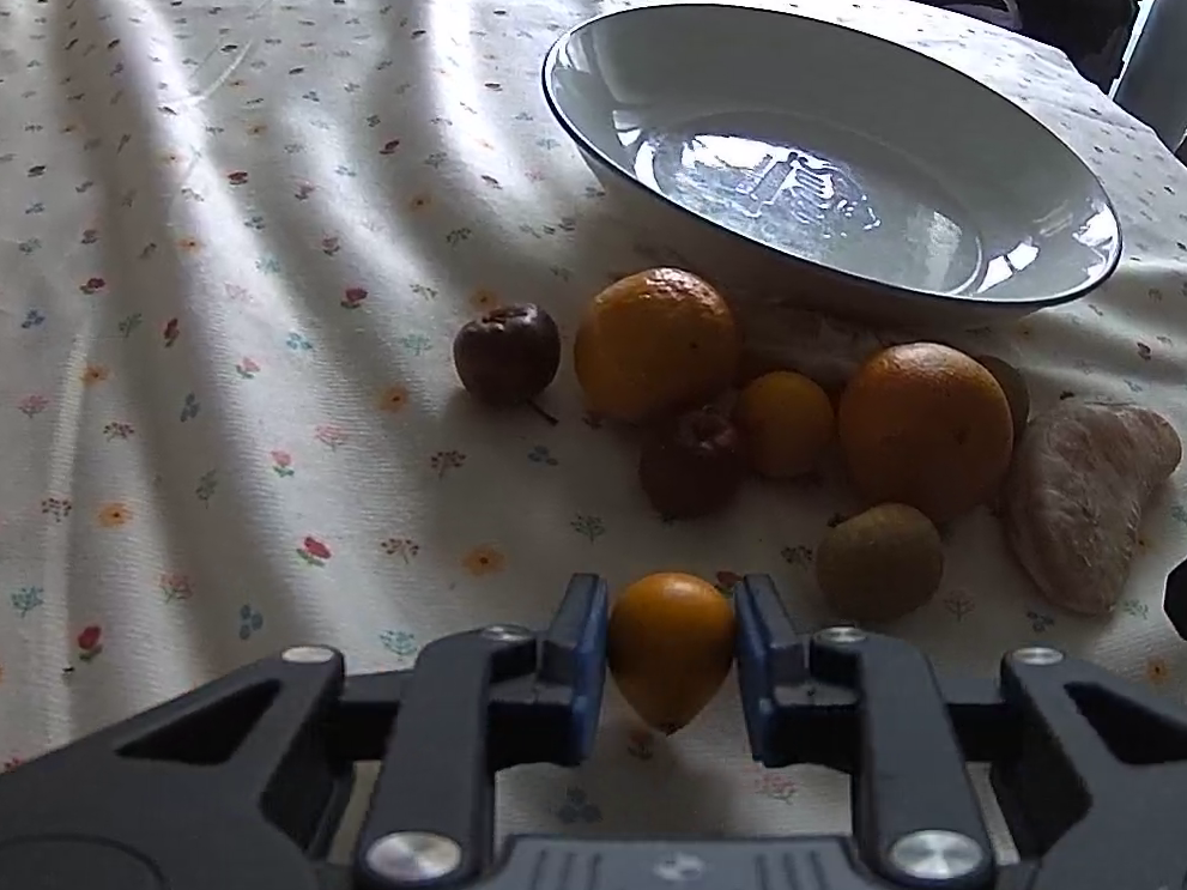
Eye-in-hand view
<question>If this photo were mirrored left to right, would the peeled pomelo segment end up on the right half?</question>
<answer>No.</answer>
<question>If this photo were flipped top-to-bottom, which side of the kiwi would the peeled pomelo segment be on: right or left?</question>
<answer>Right.</answer>
<question>A card covers exactly one half of the image, left or right. Which half must it be if the part of the empty white bowl near (1043, 254) is showing?</question>
<answer>Left.</answer>
